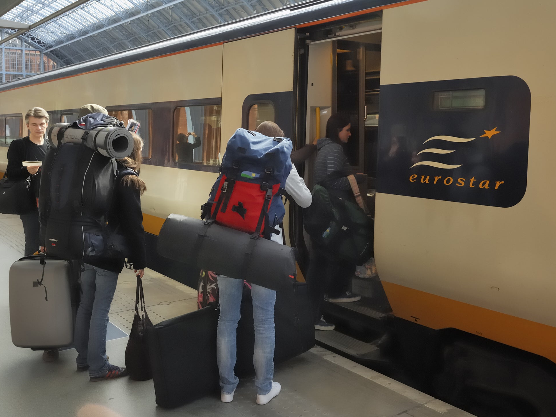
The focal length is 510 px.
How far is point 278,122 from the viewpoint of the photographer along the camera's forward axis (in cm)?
428

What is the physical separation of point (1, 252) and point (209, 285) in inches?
185

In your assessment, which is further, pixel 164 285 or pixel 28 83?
pixel 28 83

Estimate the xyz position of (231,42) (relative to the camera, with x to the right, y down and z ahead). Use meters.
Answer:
(-0.44, -1.58, 4.90)

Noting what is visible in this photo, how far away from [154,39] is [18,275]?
3041cm

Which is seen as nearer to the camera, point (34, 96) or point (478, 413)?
point (478, 413)

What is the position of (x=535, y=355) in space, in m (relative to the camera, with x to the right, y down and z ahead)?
(1.52, 0.87, 3.05)

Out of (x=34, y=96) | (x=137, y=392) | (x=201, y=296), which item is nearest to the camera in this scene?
(x=137, y=392)

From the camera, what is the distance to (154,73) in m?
6.10

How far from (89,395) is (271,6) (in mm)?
20273

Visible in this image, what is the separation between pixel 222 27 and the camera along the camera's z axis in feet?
17.3

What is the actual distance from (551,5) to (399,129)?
3.50 feet

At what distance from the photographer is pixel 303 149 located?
14.0 ft

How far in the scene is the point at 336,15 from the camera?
3808 millimetres

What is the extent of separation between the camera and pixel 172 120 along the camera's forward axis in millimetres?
5793

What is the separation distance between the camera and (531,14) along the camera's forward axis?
2720mm

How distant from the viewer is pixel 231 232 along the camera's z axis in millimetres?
2879

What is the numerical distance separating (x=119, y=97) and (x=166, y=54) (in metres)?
1.34

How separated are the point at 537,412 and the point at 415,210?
1369mm

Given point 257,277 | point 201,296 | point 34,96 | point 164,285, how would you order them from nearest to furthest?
point 257,277 < point 201,296 < point 164,285 < point 34,96

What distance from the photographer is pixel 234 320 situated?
10.3ft

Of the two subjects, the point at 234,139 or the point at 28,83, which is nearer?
the point at 234,139

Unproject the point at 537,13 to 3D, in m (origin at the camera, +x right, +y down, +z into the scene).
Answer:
(1.36, -1.02, 2.69)
